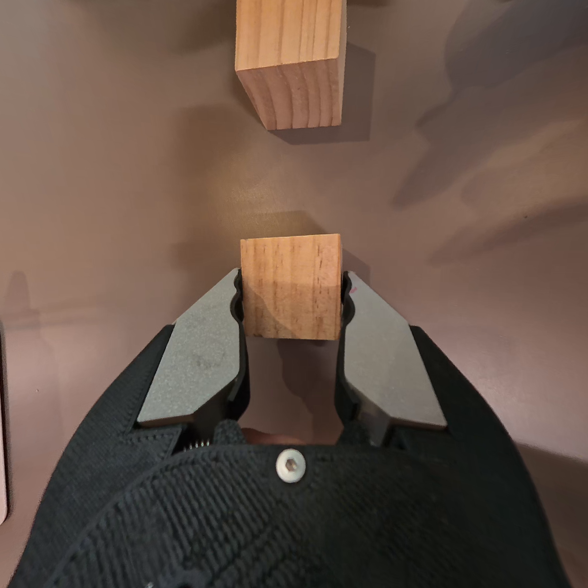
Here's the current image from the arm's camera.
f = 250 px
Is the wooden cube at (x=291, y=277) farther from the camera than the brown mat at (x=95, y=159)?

no

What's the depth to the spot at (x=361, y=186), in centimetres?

~15.9 cm

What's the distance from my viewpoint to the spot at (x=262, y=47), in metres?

~0.116 m

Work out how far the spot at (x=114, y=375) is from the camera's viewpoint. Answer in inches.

~8.2 in

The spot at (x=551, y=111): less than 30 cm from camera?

yes

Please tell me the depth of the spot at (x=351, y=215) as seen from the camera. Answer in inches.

~6.4 in

